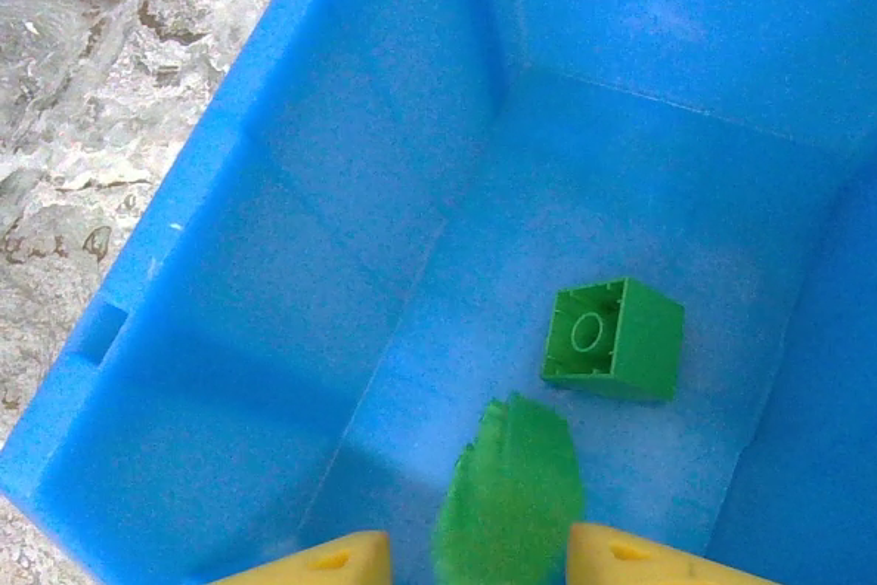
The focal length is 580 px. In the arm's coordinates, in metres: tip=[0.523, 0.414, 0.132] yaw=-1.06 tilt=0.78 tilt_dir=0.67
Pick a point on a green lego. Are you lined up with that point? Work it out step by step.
Green lego: pixel (614, 336)
Spot straight below the gripper: (501, 549)
Error right in the image ≈ 0.030 m
Error up in the image ≈ 0.060 m
Image right, in the arm's axes = (cos(yaw), sin(yaw)) = (cos(-1.06), sin(-1.06)) = (0.489, -0.872)
Image up, in the arm's axes = (-sin(yaw), cos(yaw)) = (0.872, 0.489)
Move = error right · image right + error up · image up = 0.030 · (0.489, -0.872) + 0.060 · (0.872, 0.489) = (0.067, 0.003) m
New position = tip + move = (0.523, 0.414) + (0.067, 0.003) = (0.590, 0.417) m
Length of the move = √(0.067² + 0.003²) = 0.067 m
Lined up (within 0.02 m)? 0.067 ≥ 0.02, so no
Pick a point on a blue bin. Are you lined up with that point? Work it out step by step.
Blue bin: pixel (418, 158)
Spot straight below the gripper: (501, 549)
Error right in the image ≈ -0.026 m
Error up in the image ≈ 0.115 m
Image right, in the arm's axes = (cos(yaw), sin(yaw)) = (cos(-1.06), sin(-1.06)) = (0.489, -0.872)
Image up, in the arm's axes = (-sin(yaw), cos(yaw)) = (0.872, 0.489)
Move = error right · image right + error up · image up = -0.026 · (0.489, -0.872) + 0.115 · (0.872, 0.489) = (0.088, 0.079) m
New position = tip + move = (0.523, 0.414) + (0.088, 0.079) = (0.611, 0.493) m
Length of the move = √(0.088² + 0.079²) = 0.118 m
Lined up (within 0.02 m)? 0.118 ≥ 0.02, so no
